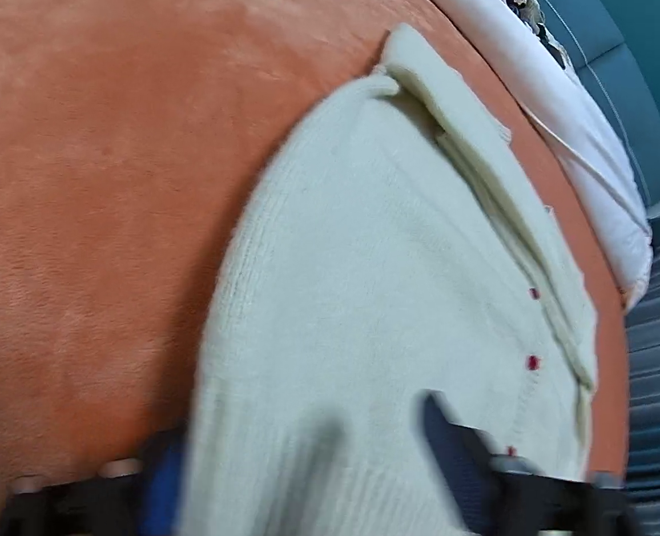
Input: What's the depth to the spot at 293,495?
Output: about 107 mm
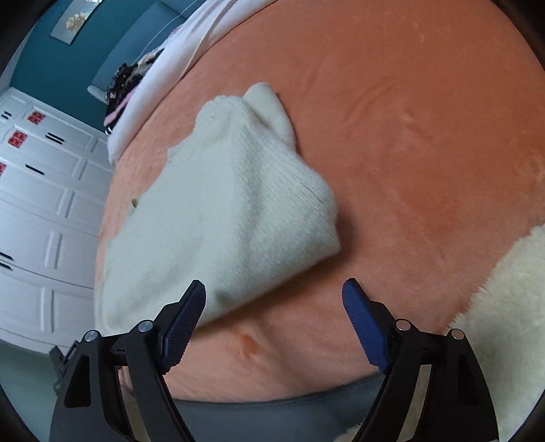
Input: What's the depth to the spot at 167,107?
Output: about 571 mm
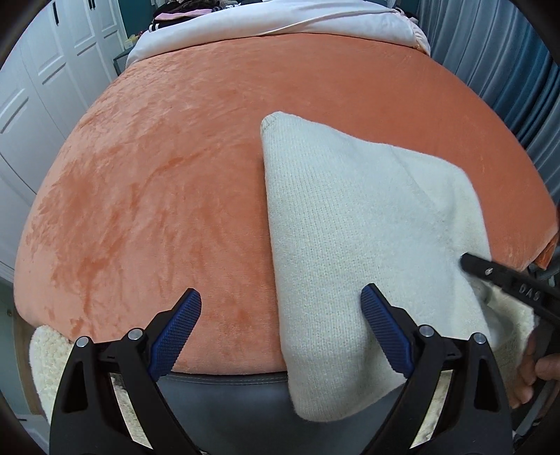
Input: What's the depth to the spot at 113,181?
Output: about 253 mm
